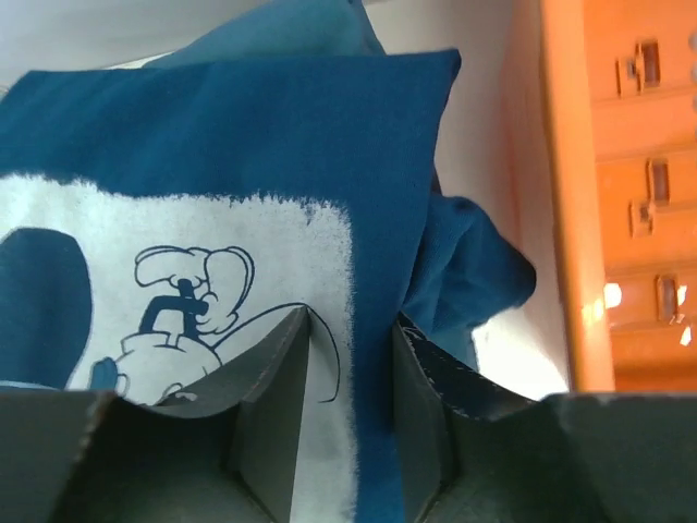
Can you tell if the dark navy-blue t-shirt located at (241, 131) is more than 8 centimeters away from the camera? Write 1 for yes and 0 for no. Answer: 1
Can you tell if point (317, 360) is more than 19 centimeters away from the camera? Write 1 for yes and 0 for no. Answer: 0
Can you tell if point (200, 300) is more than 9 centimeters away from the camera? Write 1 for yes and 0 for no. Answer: 1
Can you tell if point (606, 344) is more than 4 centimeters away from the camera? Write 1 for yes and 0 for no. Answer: 1
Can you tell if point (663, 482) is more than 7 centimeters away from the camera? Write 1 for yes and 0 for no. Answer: 0
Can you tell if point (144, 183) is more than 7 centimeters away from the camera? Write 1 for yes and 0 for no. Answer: 1
